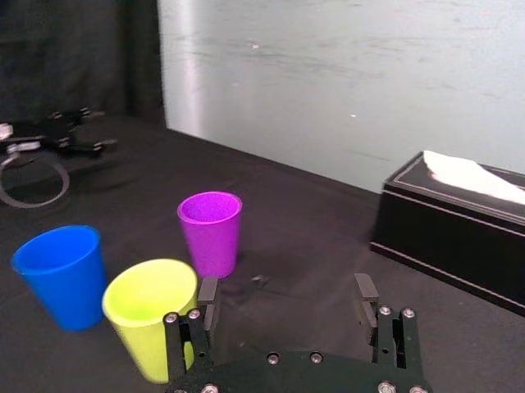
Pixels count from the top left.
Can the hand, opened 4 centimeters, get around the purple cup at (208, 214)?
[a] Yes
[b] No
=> [b]
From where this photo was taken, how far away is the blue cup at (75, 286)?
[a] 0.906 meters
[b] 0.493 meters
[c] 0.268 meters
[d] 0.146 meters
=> [c]
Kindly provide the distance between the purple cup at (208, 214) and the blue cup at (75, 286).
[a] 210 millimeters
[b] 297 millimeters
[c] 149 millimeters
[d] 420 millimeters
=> [c]
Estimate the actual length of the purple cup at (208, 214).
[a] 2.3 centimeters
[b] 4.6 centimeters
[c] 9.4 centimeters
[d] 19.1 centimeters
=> [c]
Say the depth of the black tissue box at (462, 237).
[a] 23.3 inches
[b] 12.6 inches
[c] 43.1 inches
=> [b]
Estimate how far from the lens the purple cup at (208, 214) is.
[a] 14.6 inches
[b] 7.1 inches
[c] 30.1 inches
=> [a]
